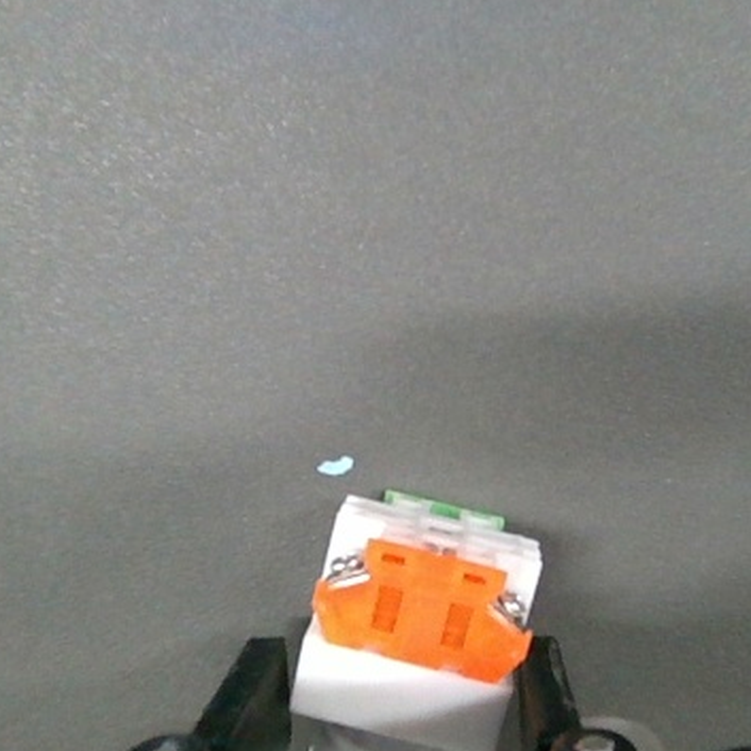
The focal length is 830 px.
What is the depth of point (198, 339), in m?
0.16
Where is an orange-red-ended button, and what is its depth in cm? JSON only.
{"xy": [422, 611], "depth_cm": 13.8}
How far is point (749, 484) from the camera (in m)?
0.16
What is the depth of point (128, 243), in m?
0.16
